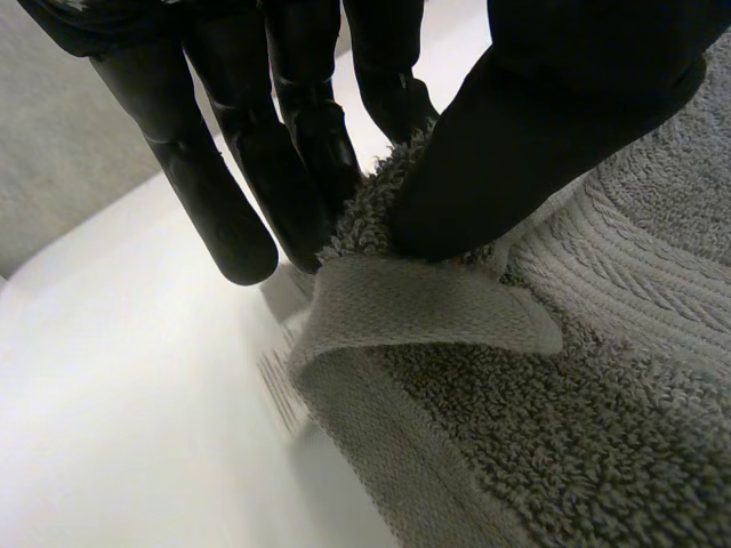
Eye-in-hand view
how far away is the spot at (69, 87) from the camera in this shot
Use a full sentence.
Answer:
The spot at (69, 87) has a depth from the camera of 48.2 cm.
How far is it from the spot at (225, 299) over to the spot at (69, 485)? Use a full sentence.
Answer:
A string stretched from the spot at (225, 299) to the spot at (69, 485) would measure 12.6 cm.
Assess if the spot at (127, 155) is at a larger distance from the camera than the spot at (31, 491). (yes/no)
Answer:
yes
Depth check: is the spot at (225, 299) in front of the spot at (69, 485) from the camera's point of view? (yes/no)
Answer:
no
